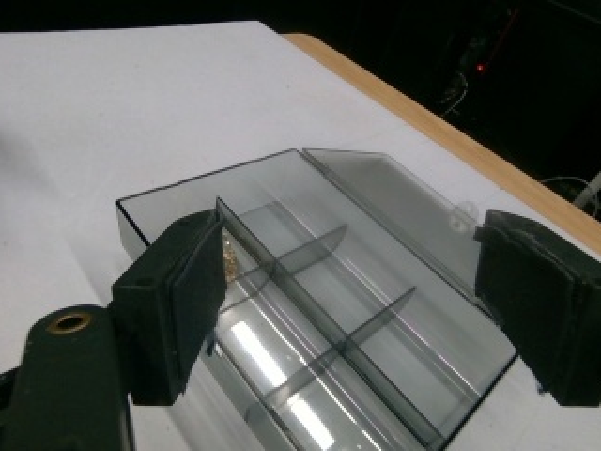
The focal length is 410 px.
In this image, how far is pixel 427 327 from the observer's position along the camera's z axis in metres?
0.24

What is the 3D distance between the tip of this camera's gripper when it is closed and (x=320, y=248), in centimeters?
14.5

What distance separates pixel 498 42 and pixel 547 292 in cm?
202.8

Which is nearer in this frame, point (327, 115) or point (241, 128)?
point (241, 128)

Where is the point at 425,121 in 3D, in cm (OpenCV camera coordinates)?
(15.6, -13.0, 50.2)

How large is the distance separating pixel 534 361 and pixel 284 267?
163 millimetres

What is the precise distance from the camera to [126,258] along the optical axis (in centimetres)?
24.0

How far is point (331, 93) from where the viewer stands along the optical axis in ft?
1.50

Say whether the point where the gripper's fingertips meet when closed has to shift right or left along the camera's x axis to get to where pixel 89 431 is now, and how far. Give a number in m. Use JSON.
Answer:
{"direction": "left", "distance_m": 0.038}

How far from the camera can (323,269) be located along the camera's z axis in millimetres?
262

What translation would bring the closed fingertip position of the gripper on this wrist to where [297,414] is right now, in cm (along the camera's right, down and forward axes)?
(-1.5, 8.2, 8.2)

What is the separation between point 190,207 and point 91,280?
0.218 feet

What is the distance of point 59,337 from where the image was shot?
0.06 m

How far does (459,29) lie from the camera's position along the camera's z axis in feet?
5.41

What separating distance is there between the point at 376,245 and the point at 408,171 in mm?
142

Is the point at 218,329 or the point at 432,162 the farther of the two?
the point at 432,162

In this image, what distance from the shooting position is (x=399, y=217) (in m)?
0.32

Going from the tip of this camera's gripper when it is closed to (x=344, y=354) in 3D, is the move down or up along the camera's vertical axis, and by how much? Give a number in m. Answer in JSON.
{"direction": "down", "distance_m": 0.059}

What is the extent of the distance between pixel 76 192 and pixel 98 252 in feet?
0.18

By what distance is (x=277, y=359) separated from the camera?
0.693 feet

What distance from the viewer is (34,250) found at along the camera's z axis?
0.758 ft

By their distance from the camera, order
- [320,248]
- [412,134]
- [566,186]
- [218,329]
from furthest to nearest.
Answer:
[566,186] → [412,134] → [320,248] → [218,329]

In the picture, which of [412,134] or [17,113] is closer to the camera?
[17,113]

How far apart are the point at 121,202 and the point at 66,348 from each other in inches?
6.34

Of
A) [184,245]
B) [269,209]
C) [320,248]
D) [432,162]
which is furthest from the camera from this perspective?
[432,162]

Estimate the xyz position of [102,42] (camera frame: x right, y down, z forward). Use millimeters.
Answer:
(-202, -187, 422)

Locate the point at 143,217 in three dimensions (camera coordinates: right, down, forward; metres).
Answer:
(-0.085, -0.005, 0.225)
